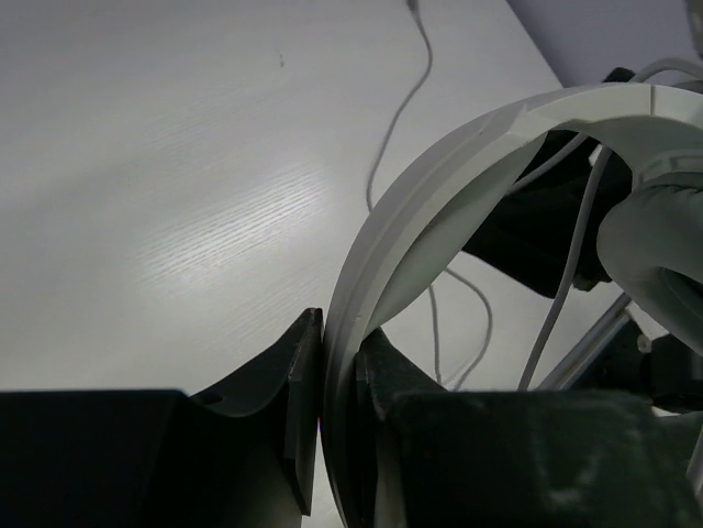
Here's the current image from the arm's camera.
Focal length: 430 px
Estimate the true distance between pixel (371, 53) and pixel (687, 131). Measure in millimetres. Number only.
533
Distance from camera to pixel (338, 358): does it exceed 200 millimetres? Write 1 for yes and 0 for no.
0
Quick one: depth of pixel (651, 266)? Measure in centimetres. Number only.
15.8
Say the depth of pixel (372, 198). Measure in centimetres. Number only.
51.8
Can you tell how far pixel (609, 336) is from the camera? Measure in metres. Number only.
0.603
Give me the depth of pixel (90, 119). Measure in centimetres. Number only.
41.7
